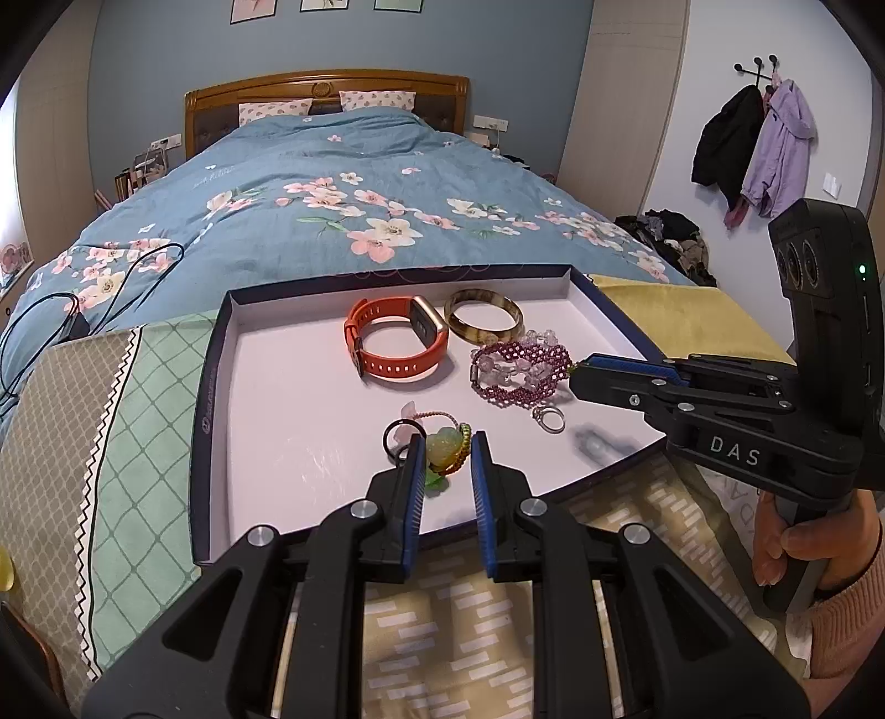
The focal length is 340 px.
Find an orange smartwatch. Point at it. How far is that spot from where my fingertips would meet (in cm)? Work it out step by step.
Where the fingertips would meet: pixel (445, 445), depth ≈ 13.1 cm
Orange smartwatch: pixel (425, 321), depth ≈ 22.4 cm
Ahead = object depth − fingertip depth = 22.4 − 13.1 = 9.3 cm
Right of the fingertips ≈ -1.3 cm
Down from the fingertips ≈ -5.8 cm
Straight-line distance = √(ahead² + right² + down²) = √(9.3² + (-1.3)² + (-5.8)²) = 11.0 cm
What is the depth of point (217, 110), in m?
1.26
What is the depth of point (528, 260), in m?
0.54
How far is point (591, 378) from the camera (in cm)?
16.0
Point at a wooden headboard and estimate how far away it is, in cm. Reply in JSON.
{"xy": [441, 95], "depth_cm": 165.0}
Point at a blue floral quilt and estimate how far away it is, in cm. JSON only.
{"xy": [360, 191], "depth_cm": 69.2}
